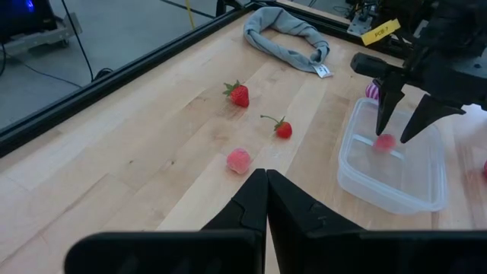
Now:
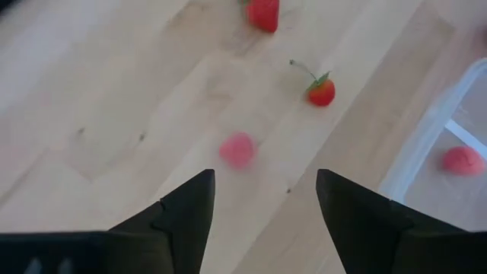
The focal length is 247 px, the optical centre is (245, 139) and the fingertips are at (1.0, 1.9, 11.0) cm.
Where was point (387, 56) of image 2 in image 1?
[316, 113]
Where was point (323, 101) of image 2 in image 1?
[286, 134]
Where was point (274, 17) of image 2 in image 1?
[246, 98]
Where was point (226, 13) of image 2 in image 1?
[218, 101]
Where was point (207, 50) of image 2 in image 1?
[208, 118]
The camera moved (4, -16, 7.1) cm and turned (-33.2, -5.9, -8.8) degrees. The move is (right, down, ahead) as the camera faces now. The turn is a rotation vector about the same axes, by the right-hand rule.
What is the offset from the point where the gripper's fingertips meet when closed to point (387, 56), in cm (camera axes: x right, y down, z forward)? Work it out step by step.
Same point in image 1: (316, 113)
Lens distortion: small
Corrected for the turn = (316, 113) rotated by (33.2, 5.9, 8.8) degrees = (387, -48)
Parallax in y = -48 - 56 = -104 px
Pixels from centre = -48 - 139 = -187 px
Depth = (focal length * move down - pixels from centre * move ahead) / parallax = (247 * (-16) - (-187) * 7.1) / (-104) = (-3952 - (-1327.7)) / (-104) = -2624.3 / (-104) = 25.2 cm
Right of the camera: about 14.7 cm
Down from the camera: about -8.5 cm
Offset = (right, down, depth) - fingertips = (14.7, -8.5, 25.2) - (1.0, 1.9, 11.0) = (13.7, -10.4, 14.2) cm
Between the fingers? no
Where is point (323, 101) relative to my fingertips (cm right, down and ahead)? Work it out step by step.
Same point in image 1: (286, 134)
Lens distortion: small
Corrected for the turn = (286, 134) rotated by (33.2, 5.9, 8.8) degrees = (338, -21)
Parallax in y = -21 - 101 = -122 px
Pixels from centre = -21 - 139 = -160 px
Depth = (focal length * move down - pixels from centre * move ahead) / parallax = (247 * (-16) - (-160) * 7.1) / (-122) = (-3952 - (-1136)) / (-122) = -2816 / (-122) = 23.1 cm
Right of the camera = (x - centre x) * depth / focal length = (323 - 245) * 23.1 / 247 = 7.3 cm
Down from the camera = (y - centre y) * depth / focal length = (101 - 139) * 23.1 / 247 = -3.6 cm
Offset = (right, down, depth) - fingertips = (7.3, -3.6, 23.1) - (1.0, 1.9, 11.0) = (6.3, -5.5, 12.1) cm
Between the fingers? no
